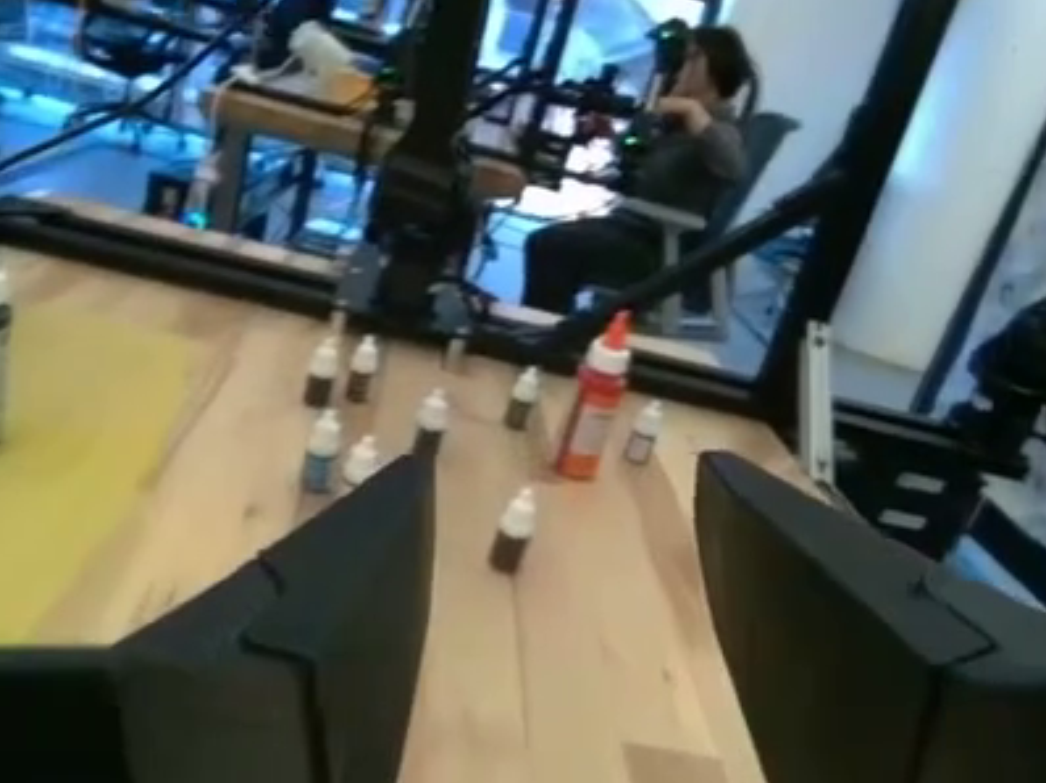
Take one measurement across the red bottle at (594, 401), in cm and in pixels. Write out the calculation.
True size ≈ 12.1 cm
Endpoints: (569, 478), (624, 313)
Apparent size = √((624 − 569)² + (478 − 313)²) = 174 px
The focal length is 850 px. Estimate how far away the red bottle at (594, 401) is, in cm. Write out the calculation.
Distance from the camera = focal length × true size / apparent size = 850 × 12.1 / 174 = 59.1 cm
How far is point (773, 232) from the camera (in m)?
0.771
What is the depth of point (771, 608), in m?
0.083
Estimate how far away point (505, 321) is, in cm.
83.4
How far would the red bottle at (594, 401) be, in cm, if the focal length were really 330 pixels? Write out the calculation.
Distance from the camera = focal length × true size / apparent size = 330 × 12.1 / 174 = 22.9 cm
